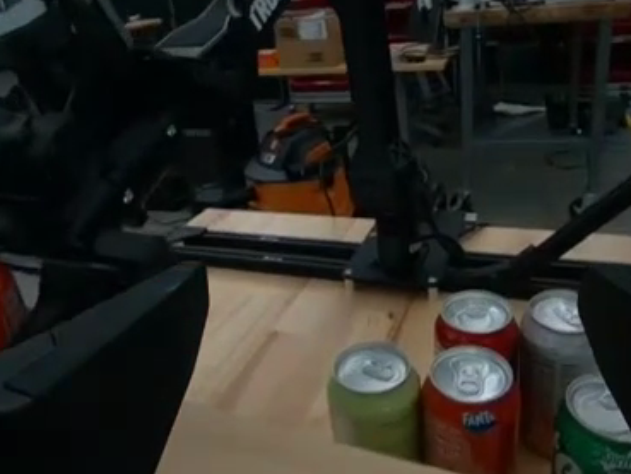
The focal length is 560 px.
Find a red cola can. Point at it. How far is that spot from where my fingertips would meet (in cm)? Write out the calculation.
Where the fingertips would meet: pixel (400, 291), depth ~ 11.0 cm
Red cola can: pixel (476, 324), depth ~ 41.2 cm
Forward = object depth - fingertip depth = 41.2 - 11.0 = 30.2 cm
Right of the fingertips ~ 8.5 cm
Down from the fingertips ~ 7.7 cm
Distance = sqrt(forward**2 + right**2 + down**2) = sqrt(30.2**2 + 8.5**2 + 7.7**2) = 32.3 cm
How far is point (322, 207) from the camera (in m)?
2.32
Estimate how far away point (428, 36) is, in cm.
260.3
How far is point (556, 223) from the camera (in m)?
2.44
